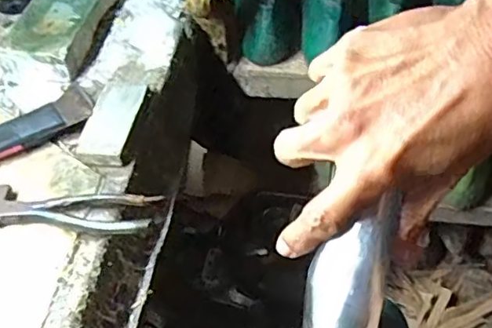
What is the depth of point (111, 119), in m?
0.588
